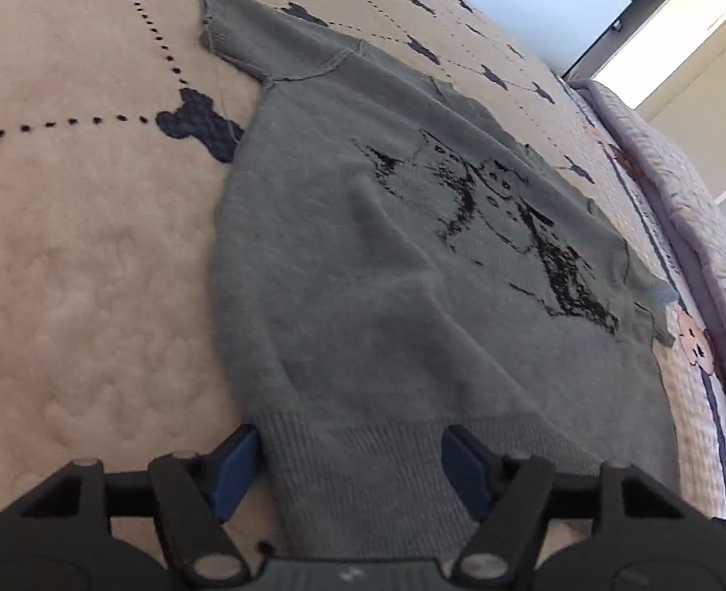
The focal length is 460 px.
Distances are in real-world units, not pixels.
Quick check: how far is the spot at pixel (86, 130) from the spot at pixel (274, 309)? 14.0 centimeters
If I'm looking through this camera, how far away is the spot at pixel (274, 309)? 18.5 centimeters
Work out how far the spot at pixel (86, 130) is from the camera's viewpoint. 19.2 centimeters
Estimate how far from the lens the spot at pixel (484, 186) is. 36.6 centimeters
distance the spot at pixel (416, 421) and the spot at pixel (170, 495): 12.4 centimeters
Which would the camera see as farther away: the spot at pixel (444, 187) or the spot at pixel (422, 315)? the spot at pixel (444, 187)
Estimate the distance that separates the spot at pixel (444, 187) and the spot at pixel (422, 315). 15.2 centimeters
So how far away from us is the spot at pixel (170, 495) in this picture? 7.6 centimeters
